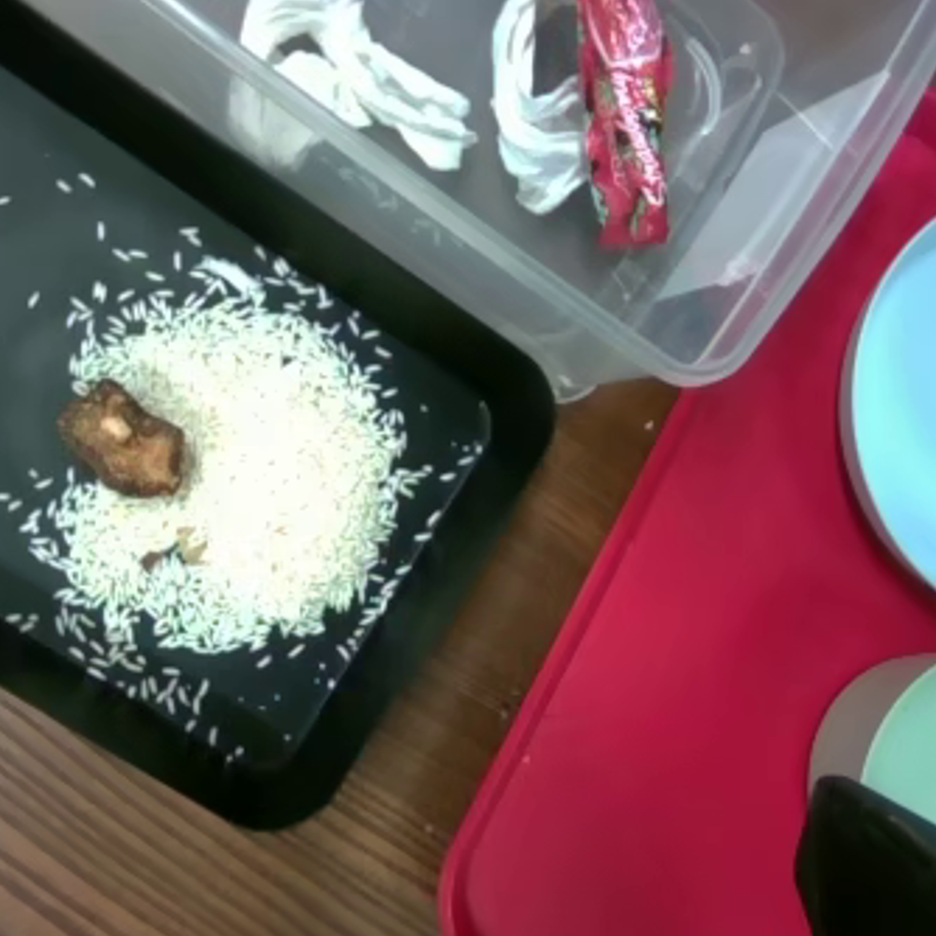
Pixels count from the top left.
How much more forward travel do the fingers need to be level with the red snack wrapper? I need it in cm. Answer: 29.4 cm
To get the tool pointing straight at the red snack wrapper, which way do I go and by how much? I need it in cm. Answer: 9.5 cm to the right, then 7.4 cm up
